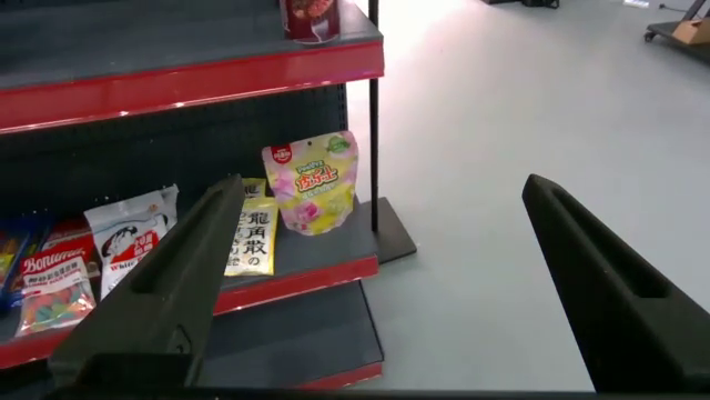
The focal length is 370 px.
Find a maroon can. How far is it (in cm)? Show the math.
Location: (314, 27)
Opposite edges: (284, 22), (340, 22)
Size in pixels = 340 - 284 = 56 px
Physical size ≈ 6.0 cm
Depth = focal length × physical size / size in pixels = 370 × 6.0 / 56 = 39.6 cm
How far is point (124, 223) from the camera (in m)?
0.72
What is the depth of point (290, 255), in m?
0.72
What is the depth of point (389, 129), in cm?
181.3
